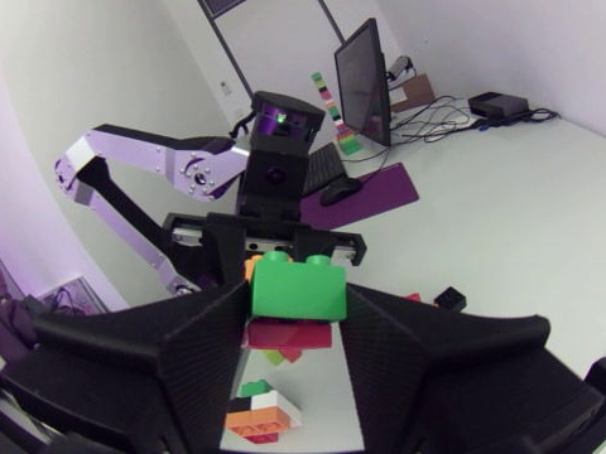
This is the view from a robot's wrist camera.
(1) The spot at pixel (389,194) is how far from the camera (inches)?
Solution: Somewhere near 26.1 in.
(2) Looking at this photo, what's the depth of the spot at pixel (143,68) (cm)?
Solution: Estimated at 154.7 cm.
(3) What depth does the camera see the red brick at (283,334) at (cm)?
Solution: Its depth is about 9.8 cm.
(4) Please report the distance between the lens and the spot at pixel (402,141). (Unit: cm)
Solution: Estimated at 93.2 cm.
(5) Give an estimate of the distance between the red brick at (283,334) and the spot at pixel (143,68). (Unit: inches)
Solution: Looks like 84.3 in.
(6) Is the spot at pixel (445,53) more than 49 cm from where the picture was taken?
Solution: yes
